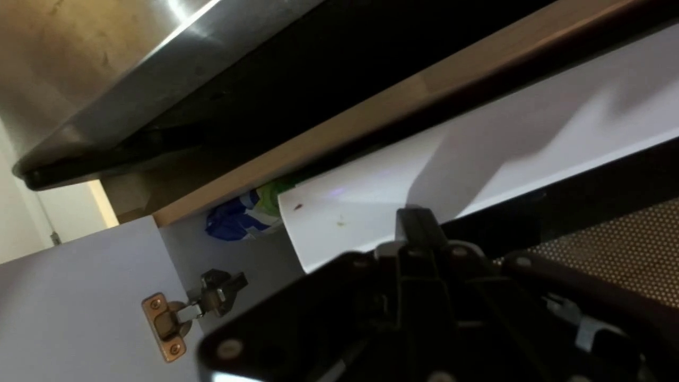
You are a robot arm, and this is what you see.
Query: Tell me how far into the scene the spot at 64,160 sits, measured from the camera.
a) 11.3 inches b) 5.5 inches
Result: a)
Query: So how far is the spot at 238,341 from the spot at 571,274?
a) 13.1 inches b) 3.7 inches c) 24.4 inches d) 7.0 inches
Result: b)
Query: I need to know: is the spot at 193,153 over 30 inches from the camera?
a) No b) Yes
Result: a)
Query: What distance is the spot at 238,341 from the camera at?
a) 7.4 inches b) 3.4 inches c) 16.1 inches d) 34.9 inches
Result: b)
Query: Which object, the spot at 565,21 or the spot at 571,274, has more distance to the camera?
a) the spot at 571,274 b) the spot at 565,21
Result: b)
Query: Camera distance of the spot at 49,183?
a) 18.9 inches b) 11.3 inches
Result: b)
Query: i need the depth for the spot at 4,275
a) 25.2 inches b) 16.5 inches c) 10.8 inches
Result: c)
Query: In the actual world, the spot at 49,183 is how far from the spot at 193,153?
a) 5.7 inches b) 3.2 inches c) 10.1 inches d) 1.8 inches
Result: a)
